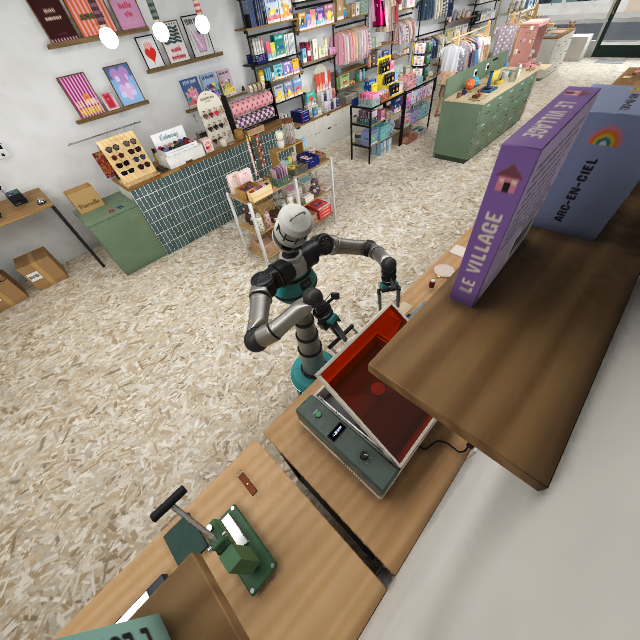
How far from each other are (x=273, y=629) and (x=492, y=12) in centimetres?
1165.2

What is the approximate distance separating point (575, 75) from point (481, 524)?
1113.2cm

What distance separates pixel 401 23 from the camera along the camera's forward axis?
5.831 meters

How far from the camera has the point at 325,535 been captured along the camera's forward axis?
1.024 meters

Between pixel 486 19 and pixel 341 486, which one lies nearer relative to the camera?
pixel 341 486

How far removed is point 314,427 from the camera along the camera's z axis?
1.130 metres

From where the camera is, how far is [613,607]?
5.95 inches

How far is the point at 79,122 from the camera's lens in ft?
11.136

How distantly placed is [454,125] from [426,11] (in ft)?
12.815

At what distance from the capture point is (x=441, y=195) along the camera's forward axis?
4124 mm

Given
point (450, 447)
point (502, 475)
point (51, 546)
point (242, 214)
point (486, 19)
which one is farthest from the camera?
point (486, 19)

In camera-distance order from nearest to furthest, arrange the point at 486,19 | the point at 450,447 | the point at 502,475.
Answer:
the point at 502,475 → the point at 450,447 → the point at 486,19

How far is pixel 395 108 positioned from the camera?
485.5 cm

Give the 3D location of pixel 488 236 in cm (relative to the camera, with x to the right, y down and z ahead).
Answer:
(22.5, -11.1, 38.4)

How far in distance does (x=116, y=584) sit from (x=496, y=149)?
662.1 centimetres

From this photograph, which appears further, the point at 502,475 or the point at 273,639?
the point at 273,639

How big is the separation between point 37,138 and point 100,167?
2.003ft

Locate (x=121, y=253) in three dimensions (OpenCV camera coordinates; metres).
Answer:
(-2.373, -0.795, 3.437)

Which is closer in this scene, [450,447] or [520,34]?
[450,447]

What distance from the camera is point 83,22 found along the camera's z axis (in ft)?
10.112

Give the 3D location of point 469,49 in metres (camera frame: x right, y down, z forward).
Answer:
(2.750, -4.976, 5.288)

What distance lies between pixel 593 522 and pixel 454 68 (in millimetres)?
7510

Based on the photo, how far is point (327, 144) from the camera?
19.061 ft
